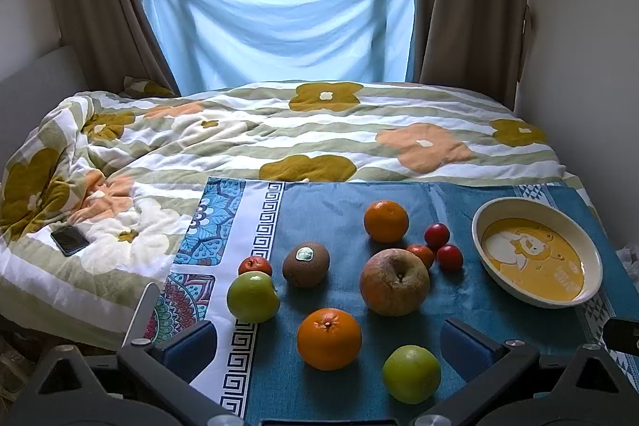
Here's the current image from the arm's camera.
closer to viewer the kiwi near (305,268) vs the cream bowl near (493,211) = the kiwi
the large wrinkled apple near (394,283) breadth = 0.072 meters
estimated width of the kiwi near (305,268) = 0.047 meters
